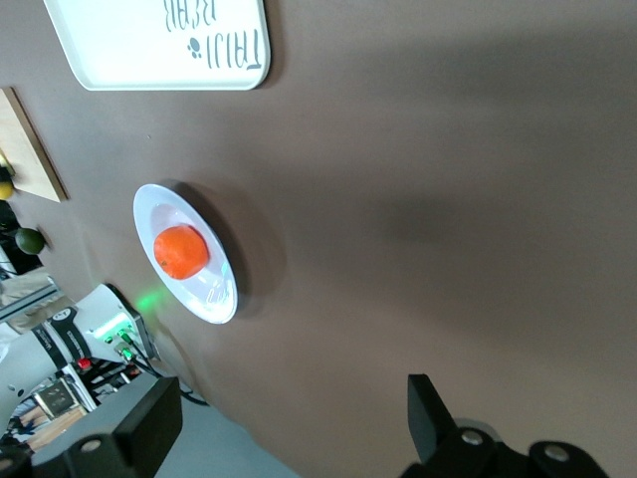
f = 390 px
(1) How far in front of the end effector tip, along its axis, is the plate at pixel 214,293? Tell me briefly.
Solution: The plate at pixel 214,293: 38.7 centimetres.
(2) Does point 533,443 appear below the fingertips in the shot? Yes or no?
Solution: Yes.
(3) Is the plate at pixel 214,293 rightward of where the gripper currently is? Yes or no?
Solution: No
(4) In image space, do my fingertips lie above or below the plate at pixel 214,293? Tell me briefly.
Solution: In the picture, the fingertips are below the plate at pixel 214,293.
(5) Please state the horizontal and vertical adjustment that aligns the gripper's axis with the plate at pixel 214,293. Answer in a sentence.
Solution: The gripper should go 13.9 centimetres to the left and 6.1 centimetres down.
